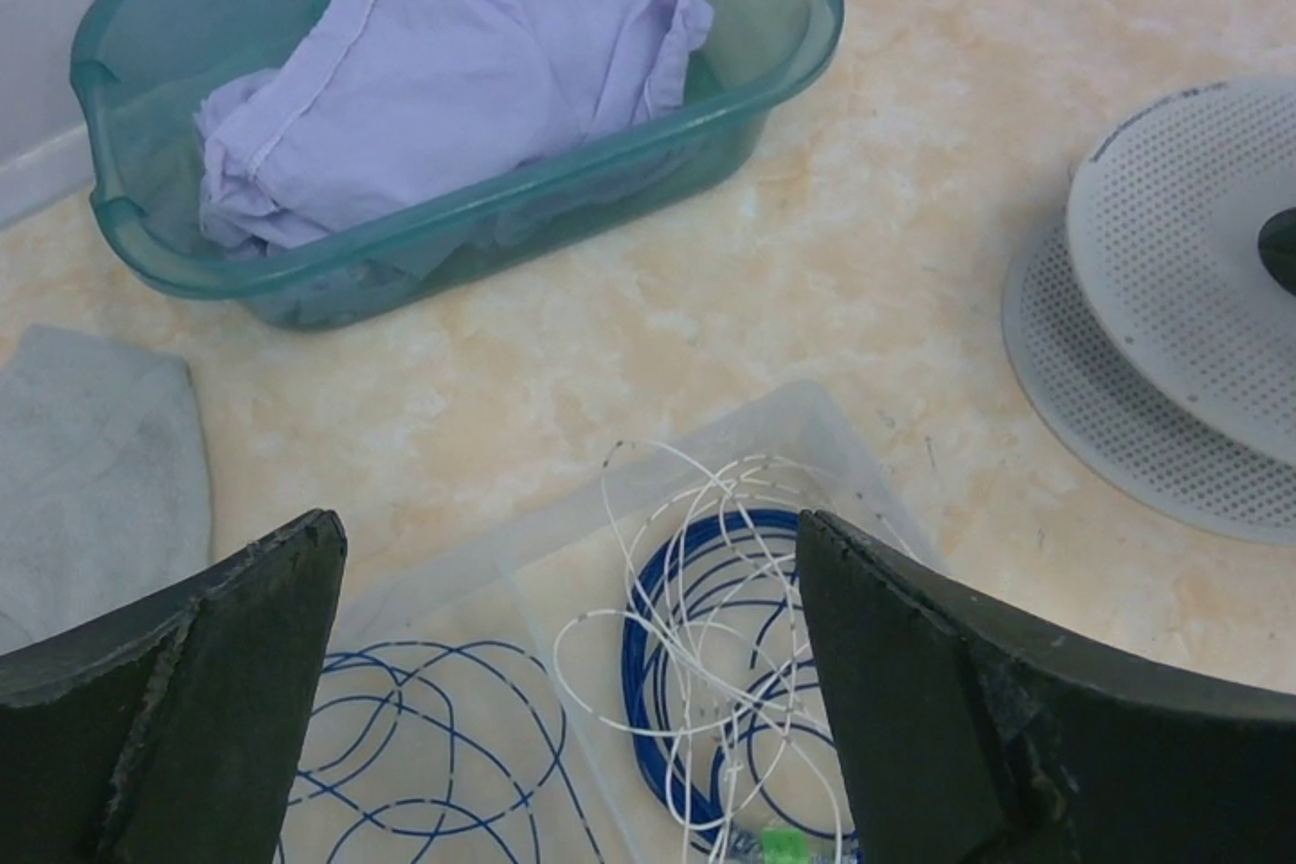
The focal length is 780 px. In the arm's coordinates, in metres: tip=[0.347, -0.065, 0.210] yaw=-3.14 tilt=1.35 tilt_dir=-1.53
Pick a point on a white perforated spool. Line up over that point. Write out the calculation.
White perforated spool: pixel (1203, 166)
Where the gripper would land: (631, 691)
Gap right in the image ≈ 0.253 m
Gap up in the image ≈ 0.203 m
Image right, in the arm's axes = (cos(yaw), sin(yaw)) = (cos(-3.14), sin(-3.14)) = (-1.000, -0.002)
Image up, in the arm's axes = (-sin(yaw), cos(yaw)) = (0.002, -1.000)
Move = gap right * image right + gap up * image up = 0.253 * (-1.000, -0.002) + 0.203 * (0.002, -1.000) = (-0.253, -0.204) m
New position = tip + move = (0.347, -0.065) + (-0.253, -0.204) = (0.094, -0.269) m
Length of the move = sqrt((-0.253)^2 + (-0.204)^2) = 0.325 m
Lined up before the move (within 0.02 m)? 0.325 >= 0.02, so no
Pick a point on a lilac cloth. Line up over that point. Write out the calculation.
Lilac cloth: pixel (429, 94)
Where the gripper would land: (631, 691)
Gap right in the image ≈ -0.079 m
Gap up in the image ≈ 0.251 m
Image right, in the arm's axes = (cos(yaw), sin(yaw)) = (cos(-3.14), sin(-3.14)) = (-1.000, -0.002)
Image up, in the arm's axes = (-sin(yaw), cos(yaw)) = (0.002, -1.000)
Move = gap right * image right + gap up * image up = -0.079 * (-1.000, -0.002) + 0.251 * (0.002, -1.000) = (0.080, -0.251) m
New position = tip + move = (0.347, -0.065) + (0.080, -0.251) = (0.427, -0.316) m
Length of the move = sqrt(0.080^2 + (-0.251)^2) = 0.263 m
Lined up before the move (within 0.02 m)? 0.263 >= 0.02, so no
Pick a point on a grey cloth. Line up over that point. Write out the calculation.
Grey cloth: pixel (11, 503)
Where the gripper would land: (631, 691)
Gap right in the image ≈ -0.287 m
Gap up in the image ≈ 0.084 m
Image right, in the arm's axes = (cos(yaw), sin(yaw)) = (cos(-3.14), sin(-3.14)) = (-1.000, -0.002)
Image up, in the arm's axes = (-sin(yaw), cos(yaw)) = (0.002, -1.000)
Move = gap right * image right + gap up * image up = -0.287 * (-1.000, -0.002) + 0.084 * (0.002, -1.000) = (0.287, -0.083) m
New position = tip + move = (0.347, -0.065) + (0.287, -0.083) = (0.634, -0.148) m
Length of the move = sqrt(0.287^2 + (-0.083)^2) = 0.299 m
Lined up before the move (within 0.02 m)? 0.299 >= 0.02, so no
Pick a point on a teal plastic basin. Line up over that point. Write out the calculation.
Teal plastic basin: pixel (159, 49)
Where the gripper would land: (631, 691)
Gap right in the image ≈ -0.246 m
Gap up in the image ≈ 0.333 m
Image right, in the arm's axes = (cos(yaw), sin(yaw)) = (cos(-3.14), sin(-3.14)) = (-1.000, -0.002)
Image up, in the arm's axes = (-sin(yaw), cos(yaw)) = (0.002, -1.000)
Move = gap right * image right + gap up * image up = -0.246 * (-1.000, -0.002) + 0.333 * (0.002, -1.000) = (0.247, -0.333) m
New position = tip + move = (0.347, -0.065) + (0.247, -0.333) = (0.594, -0.398) m
Length of the move = sqrt(0.247^2 + (-0.333)^2) = 0.415 m
Lined up before the move (within 0.02 m)? 0.415 >= 0.02, so no
